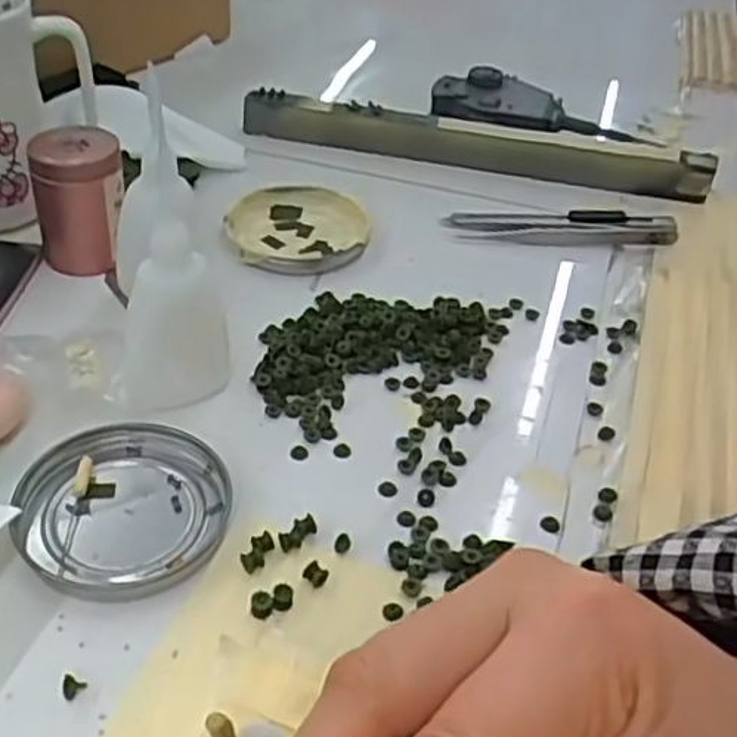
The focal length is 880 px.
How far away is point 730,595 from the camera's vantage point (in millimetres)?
216

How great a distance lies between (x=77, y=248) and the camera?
441 mm

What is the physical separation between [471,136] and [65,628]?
394mm

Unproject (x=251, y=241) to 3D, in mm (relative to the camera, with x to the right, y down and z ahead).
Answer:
(-64, -70, 475)

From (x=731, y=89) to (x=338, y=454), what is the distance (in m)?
0.517

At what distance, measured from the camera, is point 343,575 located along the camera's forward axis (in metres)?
0.315

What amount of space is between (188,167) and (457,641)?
0.410 meters

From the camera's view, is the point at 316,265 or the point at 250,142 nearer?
the point at 316,265

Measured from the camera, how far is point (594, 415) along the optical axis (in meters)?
0.394

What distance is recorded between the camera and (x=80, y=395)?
350mm

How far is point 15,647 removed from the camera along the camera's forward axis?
0.922ft

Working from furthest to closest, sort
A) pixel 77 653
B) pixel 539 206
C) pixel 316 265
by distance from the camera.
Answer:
1. pixel 539 206
2. pixel 316 265
3. pixel 77 653

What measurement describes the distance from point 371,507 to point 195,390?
0.092 metres

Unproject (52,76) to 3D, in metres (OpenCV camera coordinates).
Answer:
(-0.175, -0.162, 0.470)

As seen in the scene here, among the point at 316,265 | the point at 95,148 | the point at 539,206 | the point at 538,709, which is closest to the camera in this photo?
the point at 538,709

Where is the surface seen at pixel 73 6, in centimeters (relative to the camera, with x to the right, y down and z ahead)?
(-25.3, -31.0, 72.8)

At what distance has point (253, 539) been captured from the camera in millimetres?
318

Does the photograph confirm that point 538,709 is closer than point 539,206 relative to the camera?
Yes

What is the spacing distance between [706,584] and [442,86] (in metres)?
0.450

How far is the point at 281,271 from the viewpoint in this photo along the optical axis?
458 mm

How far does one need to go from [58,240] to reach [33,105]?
0.081 meters

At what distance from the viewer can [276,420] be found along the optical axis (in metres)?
0.374

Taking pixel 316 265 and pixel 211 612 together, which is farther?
pixel 316 265
